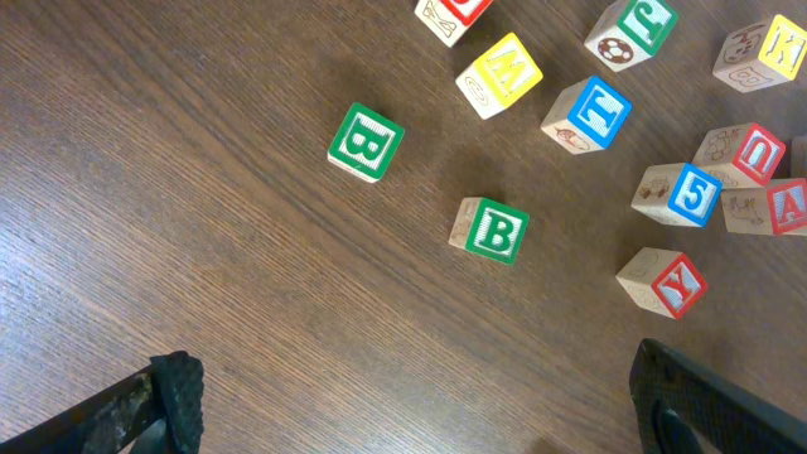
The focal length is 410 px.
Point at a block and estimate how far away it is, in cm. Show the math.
Pixel: (760, 58)
Endpoints: (749, 25), (772, 85)
Size in the image = sqrt((772 - 749)^2 + (85 - 25)^2) = 64 px
Actual size: about 4.0 cm
Distance = focal length * actual size / size in the image = 410 * 4.0 / 64 = 25.6 cm
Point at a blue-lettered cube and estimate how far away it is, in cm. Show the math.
Pixel: (589, 112)
Endpoints: (560, 96), (614, 138)
Size in the image = sqrt((614 - 560)^2 + (138 - 96)^2) = 68 px
Actual size: about 3.9 cm
Distance = focal length * actual size / size in the image = 410 * 3.9 / 68 = 23.5 cm
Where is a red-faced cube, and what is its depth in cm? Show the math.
Pixel: (660, 278)
Endpoints: (639, 305), (687, 257)
Size in the image = sqrt((687 - 639)^2 + (305 - 257)^2) = 68 px
Actual size: about 4.1 cm
Distance = focal length * actual size / size in the image = 410 * 4.1 / 68 = 24.7 cm
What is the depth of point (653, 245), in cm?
27.3
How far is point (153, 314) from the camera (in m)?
0.22
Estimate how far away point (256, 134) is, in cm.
22.5
